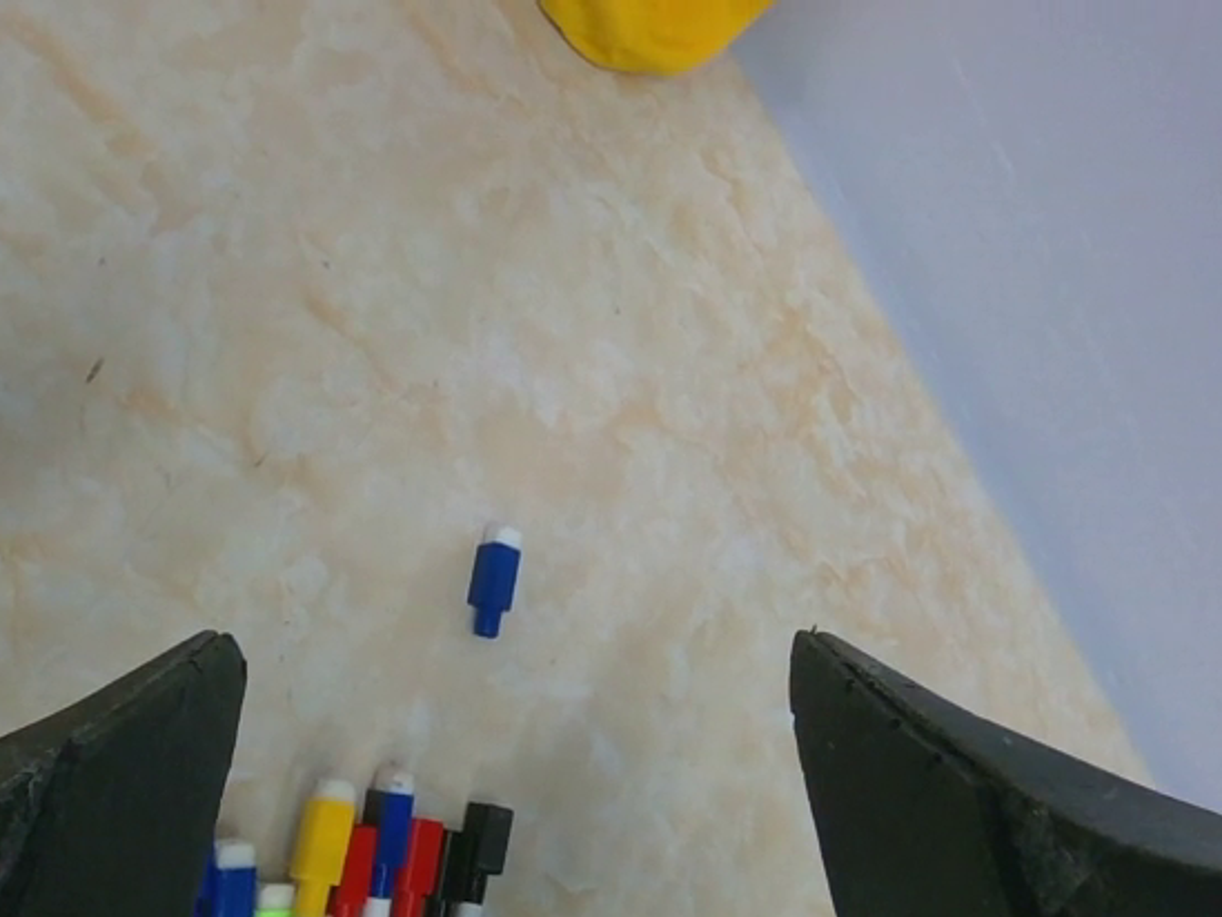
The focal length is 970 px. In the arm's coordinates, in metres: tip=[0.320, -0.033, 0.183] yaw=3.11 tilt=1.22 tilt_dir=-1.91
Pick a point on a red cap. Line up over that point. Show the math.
Red cap: at (348, 895)
Where the gripper would land: (141, 706)
Error right in the picture: about 0.065 m
Error up in the picture: about -0.055 m
Picture right, in the arm's axes = (cos(yaw), sin(yaw)) = (cos(3.11), sin(3.11)) = (-1.000, 0.032)
Picture up, in the arm's axes = (-sin(yaw), cos(yaw)) = (-0.032, -1.000)
Move = error right * picture right + error up * picture up = 0.065 * (-1.000, 0.032) + (-0.055) * (-0.032, -1.000) = (-0.063, 0.057) m
Target = tip + move = (0.320, -0.033) + (-0.063, 0.057) = (0.257, 0.024) m
Distance to move = sqrt((-0.063)^2 + 0.057^2) = 0.085 m
Lined up already (within 0.02 m)? 0.085 >= 0.02, so no
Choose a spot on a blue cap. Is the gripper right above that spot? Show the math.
Blue cap: at (230, 880)
Where the gripper would land: (141, 706)
Error right in the picture: about 0.026 m
Error up in the picture: about -0.048 m
Picture right, in the arm's axes = (cos(yaw), sin(yaw)) = (cos(3.11), sin(3.11)) = (-1.000, 0.032)
Picture up, in the arm's axes = (-sin(yaw), cos(yaw)) = (-0.032, -1.000)
Move = error right * picture right + error up * picture up = 0.026 * (-1.000, 0.032) + (-0.048) * (-0.032, -1.000) = (-0.024, 0.049) m
Target = tip + move = (0.320, -0.033) + (-0.024, 0.049) = (0.296, 0.016) m
Distance to move = sqrt((-0.024)^2 + 0.049^2) = 0.055 m
Lined up (within 0.02 m)? 0.055 >= 0.02, so no
